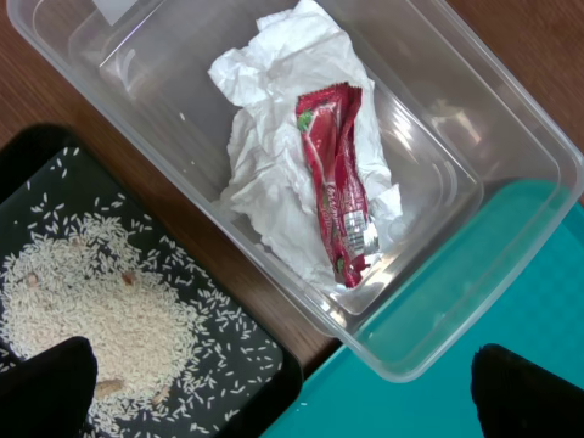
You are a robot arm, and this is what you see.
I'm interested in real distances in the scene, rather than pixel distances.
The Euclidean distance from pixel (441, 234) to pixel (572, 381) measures 19 cm.
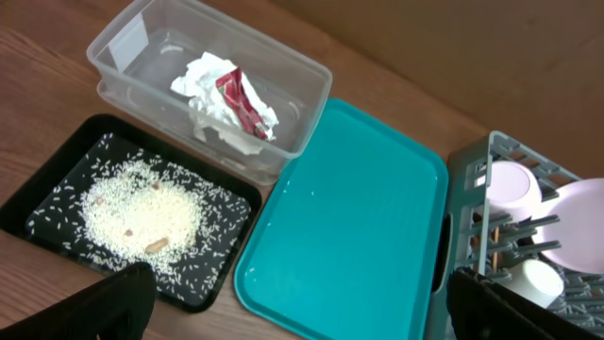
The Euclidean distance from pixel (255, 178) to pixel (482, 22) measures 50 cm.
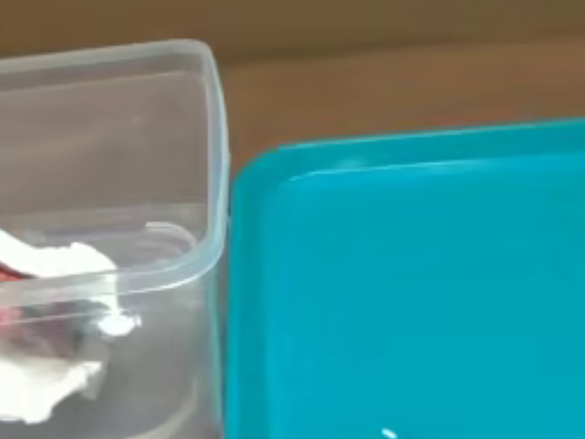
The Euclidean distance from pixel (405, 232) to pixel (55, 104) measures 19 cm.
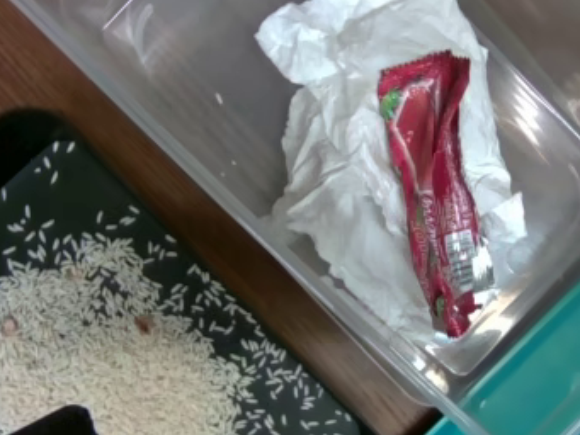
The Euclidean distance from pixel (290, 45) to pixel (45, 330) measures 21 cm.
